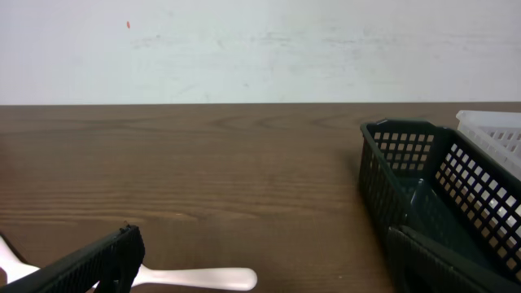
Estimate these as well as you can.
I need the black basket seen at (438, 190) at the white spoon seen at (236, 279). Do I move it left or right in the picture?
Left.
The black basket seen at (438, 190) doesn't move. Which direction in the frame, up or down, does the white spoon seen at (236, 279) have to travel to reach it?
Up.
